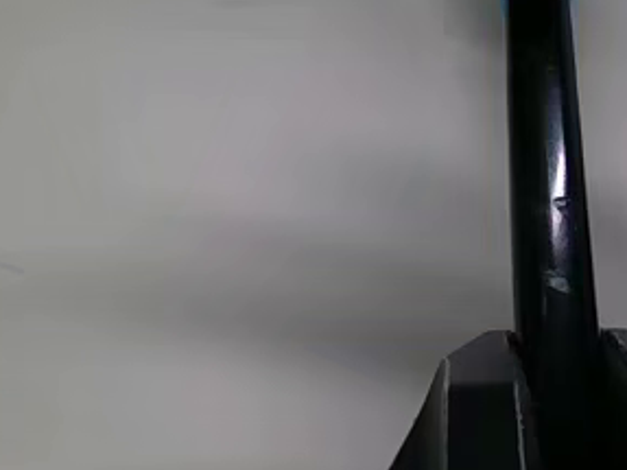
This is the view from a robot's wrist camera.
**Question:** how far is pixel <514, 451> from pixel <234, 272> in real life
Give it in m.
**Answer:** 0.111 meters.

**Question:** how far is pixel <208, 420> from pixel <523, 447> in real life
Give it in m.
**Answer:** 0.100 meters.

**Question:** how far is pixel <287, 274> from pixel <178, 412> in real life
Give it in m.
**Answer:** 0.035 meters.

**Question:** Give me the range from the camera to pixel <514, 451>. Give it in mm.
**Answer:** 66 millimeters.

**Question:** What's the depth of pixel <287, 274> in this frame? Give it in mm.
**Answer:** 174 millimeters.

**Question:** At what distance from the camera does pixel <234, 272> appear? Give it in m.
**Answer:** 0.172 meters.

